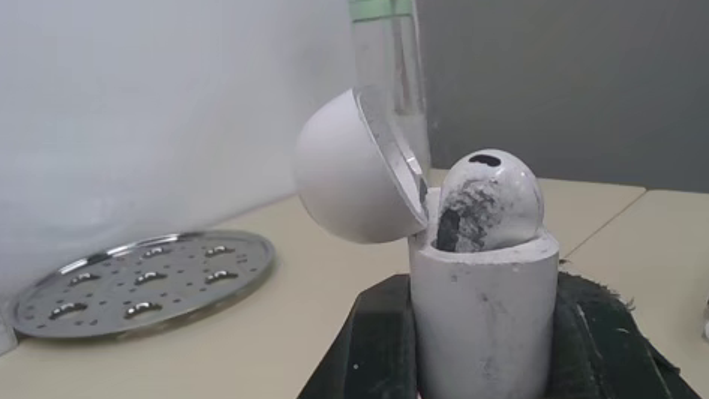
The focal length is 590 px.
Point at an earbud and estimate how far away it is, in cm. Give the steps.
Pixel: (492, 200)
Edges: (439, 201), (541, 201)
Span in the image = 541 - 439 = 102 px
True span ≈ 1.4 cm
Distance = focal length * true span / span in the image = 590 * 1.4 / 102 = 8.1 cm
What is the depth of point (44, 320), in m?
0.456
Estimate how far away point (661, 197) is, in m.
0.612
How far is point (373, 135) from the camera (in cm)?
7.7
